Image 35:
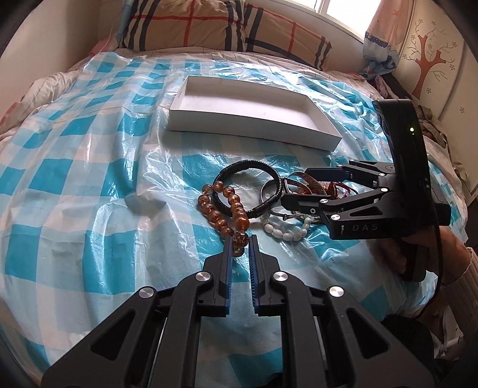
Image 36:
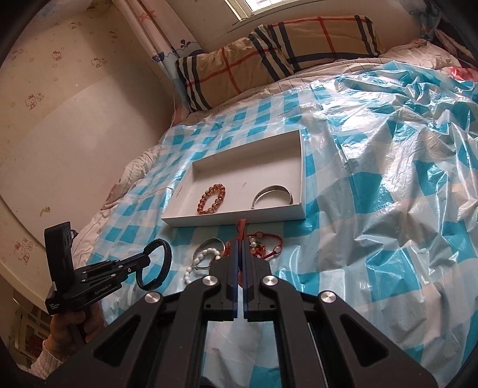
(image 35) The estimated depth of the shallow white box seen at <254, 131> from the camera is 26.7cm.
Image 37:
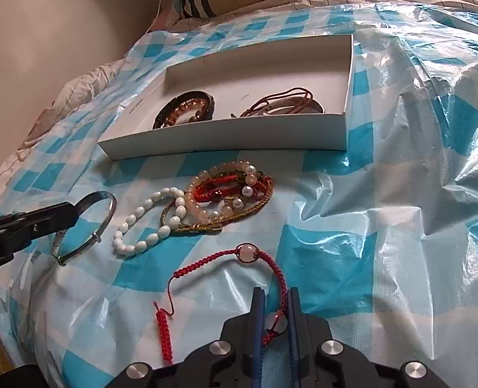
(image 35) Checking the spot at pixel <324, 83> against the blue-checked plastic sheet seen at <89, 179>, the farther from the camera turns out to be the spot at pixel <324, 83>.
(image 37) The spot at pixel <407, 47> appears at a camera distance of 23.6cm.
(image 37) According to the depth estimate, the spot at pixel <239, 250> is 14.4cm from the camera.
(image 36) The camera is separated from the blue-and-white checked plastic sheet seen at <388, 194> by 17.0cm.
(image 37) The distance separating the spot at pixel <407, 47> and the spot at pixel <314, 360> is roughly 33.2cm.
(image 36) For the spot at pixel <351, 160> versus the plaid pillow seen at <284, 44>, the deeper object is the plaid pillow seen at <284, 44>.
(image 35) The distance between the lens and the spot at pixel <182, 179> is 19.9cm.
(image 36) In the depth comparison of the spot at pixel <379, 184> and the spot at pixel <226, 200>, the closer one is the spot at pixel <379, 184>.
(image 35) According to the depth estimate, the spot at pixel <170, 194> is 16.8cm from the camera.
